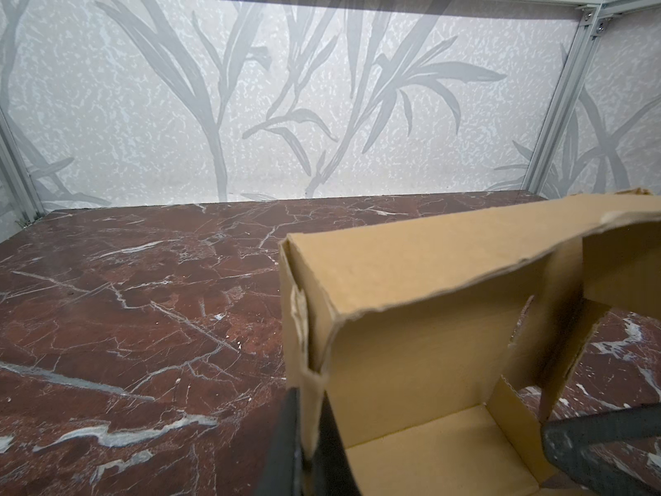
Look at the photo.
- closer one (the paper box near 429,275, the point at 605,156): paper box near 429,275
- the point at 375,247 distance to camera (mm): 89
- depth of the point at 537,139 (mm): 757
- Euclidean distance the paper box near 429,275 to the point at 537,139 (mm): 887
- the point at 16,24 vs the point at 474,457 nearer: point at 474,457
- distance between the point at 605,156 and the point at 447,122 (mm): 332
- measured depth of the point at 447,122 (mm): 688
